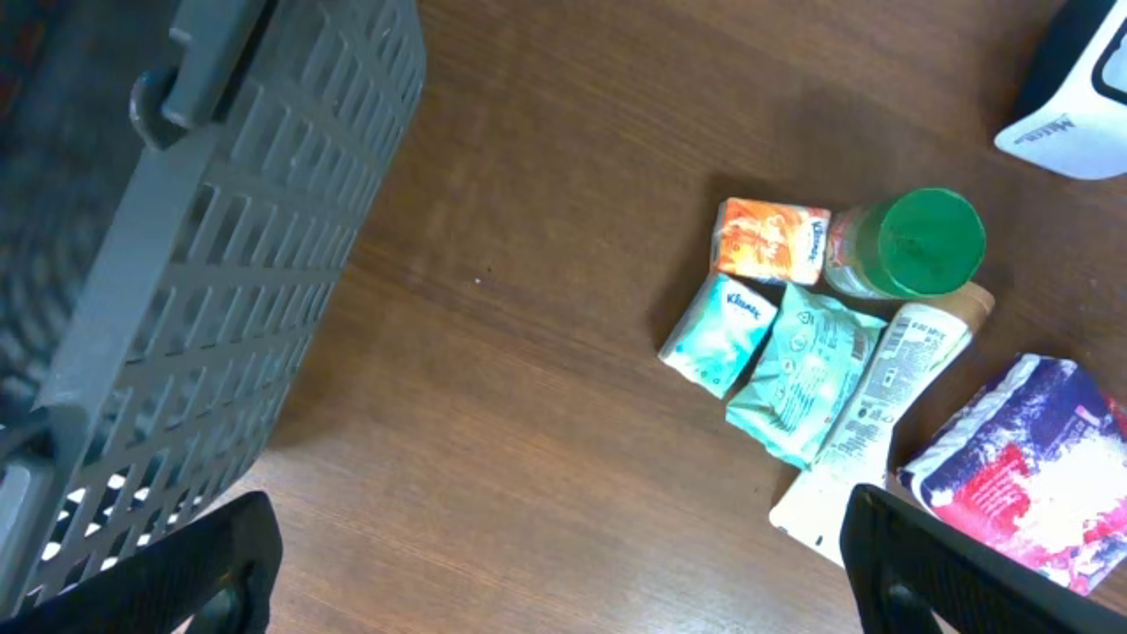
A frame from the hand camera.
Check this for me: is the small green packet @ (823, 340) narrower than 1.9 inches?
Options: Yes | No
No
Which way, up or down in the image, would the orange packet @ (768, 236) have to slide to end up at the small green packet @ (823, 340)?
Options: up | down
down
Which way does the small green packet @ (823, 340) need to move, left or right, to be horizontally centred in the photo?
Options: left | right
left
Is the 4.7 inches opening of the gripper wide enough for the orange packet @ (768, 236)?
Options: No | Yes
Yes
